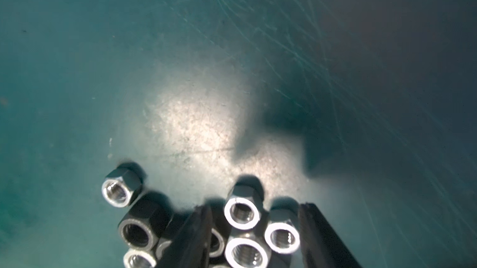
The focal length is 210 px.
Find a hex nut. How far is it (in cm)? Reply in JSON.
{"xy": [121, 188], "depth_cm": 12.7}
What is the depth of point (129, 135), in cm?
12.2
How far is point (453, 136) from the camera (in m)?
0.092
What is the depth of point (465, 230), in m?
0.102
